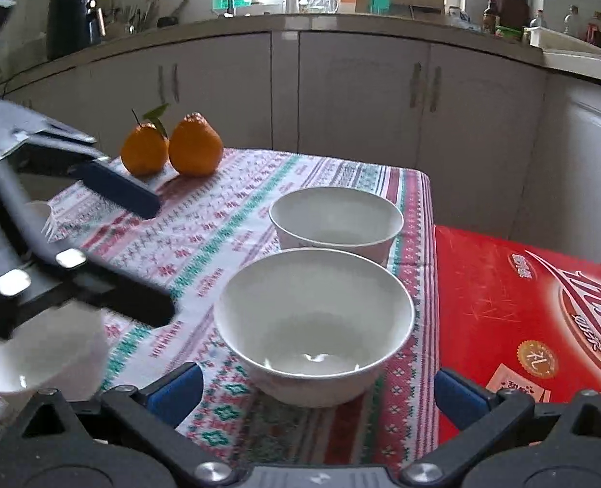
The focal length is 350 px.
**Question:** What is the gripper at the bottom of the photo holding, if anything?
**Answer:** Nothing

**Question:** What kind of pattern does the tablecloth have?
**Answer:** Colourful stripes with small repeated motifs

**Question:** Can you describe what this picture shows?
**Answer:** A robotic gripper faces white bowls on a patterned tablecloth, with two orange fruits and a red printed package nearby and kitchen cabinets in the background.

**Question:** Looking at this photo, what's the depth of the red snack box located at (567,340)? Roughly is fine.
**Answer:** 24 cm

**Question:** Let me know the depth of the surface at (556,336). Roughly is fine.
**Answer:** 25 cm

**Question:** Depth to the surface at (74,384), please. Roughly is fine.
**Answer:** 16 cm

